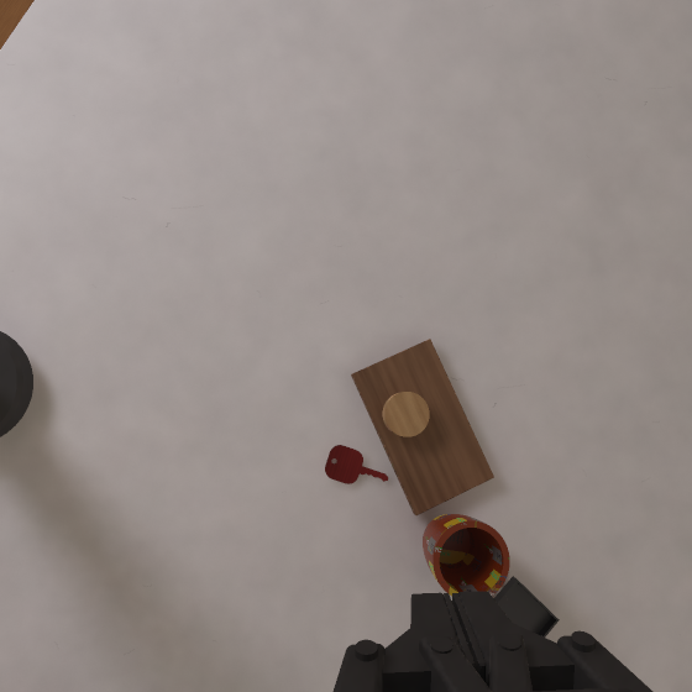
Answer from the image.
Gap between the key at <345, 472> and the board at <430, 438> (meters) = 0.006
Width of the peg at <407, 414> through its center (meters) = 0.034
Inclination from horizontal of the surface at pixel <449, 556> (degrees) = 2
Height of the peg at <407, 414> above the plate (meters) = 0.012
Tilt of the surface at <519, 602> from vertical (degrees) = 90
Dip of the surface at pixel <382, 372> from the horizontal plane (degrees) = 0
